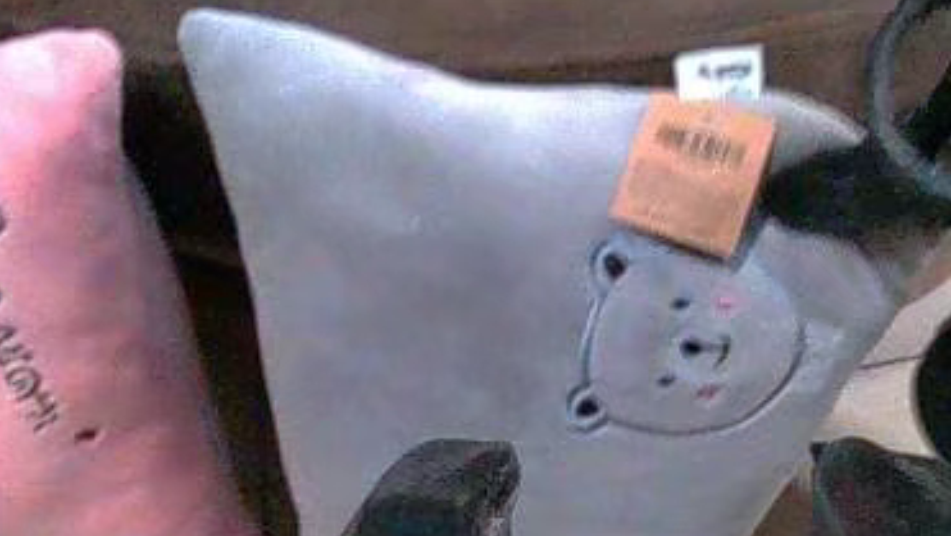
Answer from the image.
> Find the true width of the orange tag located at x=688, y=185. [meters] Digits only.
0.043
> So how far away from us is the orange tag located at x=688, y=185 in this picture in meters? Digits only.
0.338
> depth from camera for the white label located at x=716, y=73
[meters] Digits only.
0.348
